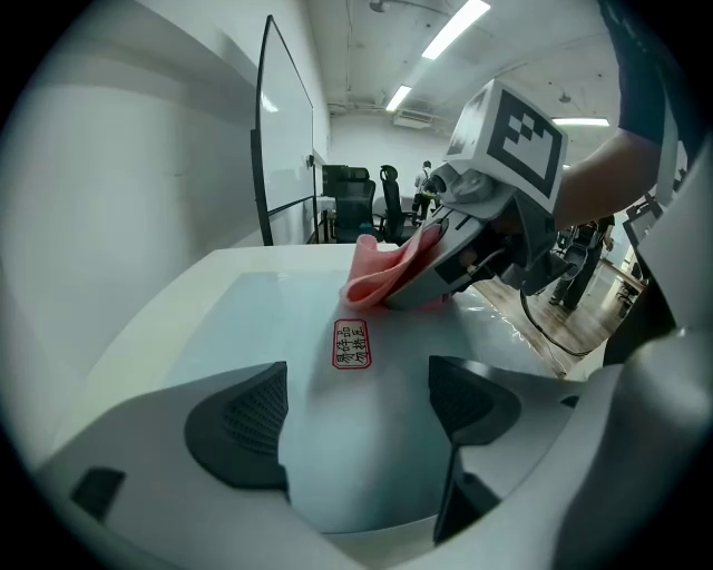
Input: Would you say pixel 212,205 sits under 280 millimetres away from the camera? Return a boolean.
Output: False
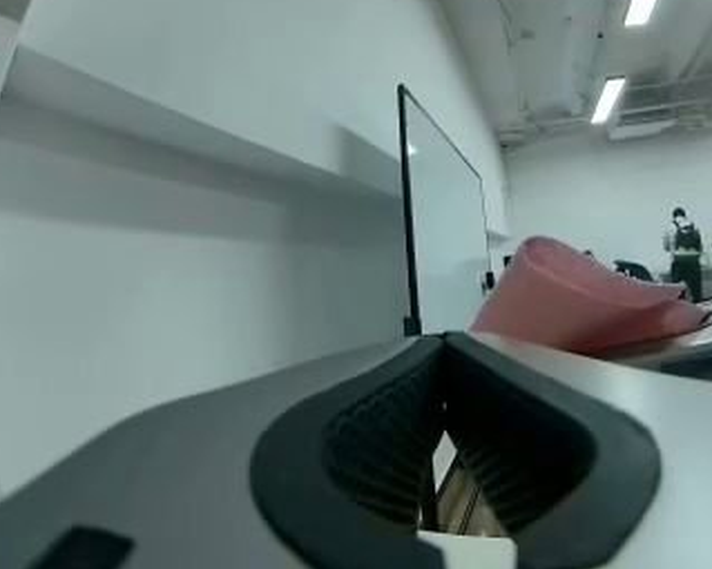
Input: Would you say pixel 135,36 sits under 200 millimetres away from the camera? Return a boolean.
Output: False
